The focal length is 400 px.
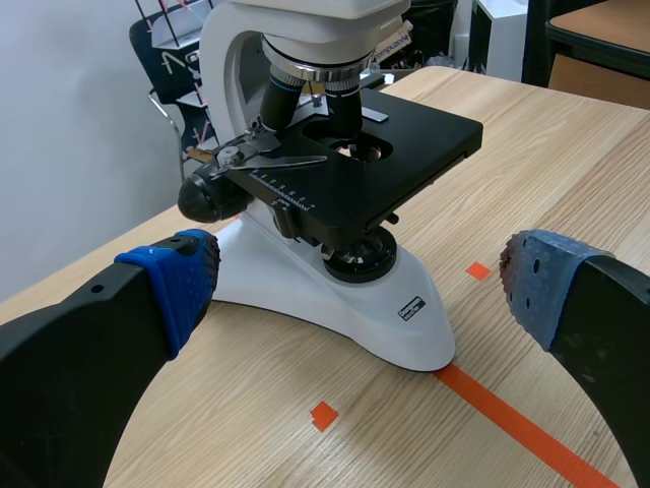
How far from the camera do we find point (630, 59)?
786mm

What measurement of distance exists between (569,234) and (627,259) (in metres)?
0.059

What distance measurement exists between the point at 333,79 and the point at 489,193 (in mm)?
331

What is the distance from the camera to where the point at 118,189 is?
139.0 cm

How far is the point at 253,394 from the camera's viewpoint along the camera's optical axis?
0.355m

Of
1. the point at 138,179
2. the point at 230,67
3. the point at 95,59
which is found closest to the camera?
the point at 230,67

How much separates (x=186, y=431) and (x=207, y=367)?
0.061 m

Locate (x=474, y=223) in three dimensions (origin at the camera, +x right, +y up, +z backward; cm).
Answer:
(17.2, 3.3, -47.0)

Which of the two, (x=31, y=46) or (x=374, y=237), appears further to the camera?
(x=31, y=46)

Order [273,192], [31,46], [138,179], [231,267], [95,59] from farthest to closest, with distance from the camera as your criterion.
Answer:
[138,179], [95,59], [31,46], [231,267], [273,192]

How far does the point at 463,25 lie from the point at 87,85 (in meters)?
1.696

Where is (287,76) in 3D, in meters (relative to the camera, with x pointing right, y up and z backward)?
(-0.026, 0.112, -0.256)

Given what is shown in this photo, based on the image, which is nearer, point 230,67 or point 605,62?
point 230,67

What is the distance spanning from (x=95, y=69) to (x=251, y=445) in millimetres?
1325

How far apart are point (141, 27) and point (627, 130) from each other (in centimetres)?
118.8

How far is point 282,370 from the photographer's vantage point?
0.368 m

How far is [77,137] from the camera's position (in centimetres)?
123.3

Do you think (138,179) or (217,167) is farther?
(138,179)

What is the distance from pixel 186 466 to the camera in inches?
12.54

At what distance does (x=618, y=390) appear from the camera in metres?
0.083

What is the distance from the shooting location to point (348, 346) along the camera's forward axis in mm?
375

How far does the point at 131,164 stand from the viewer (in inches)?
55.31

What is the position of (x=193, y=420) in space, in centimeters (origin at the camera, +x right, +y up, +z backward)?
(-11.8, -14.7, -34.6)
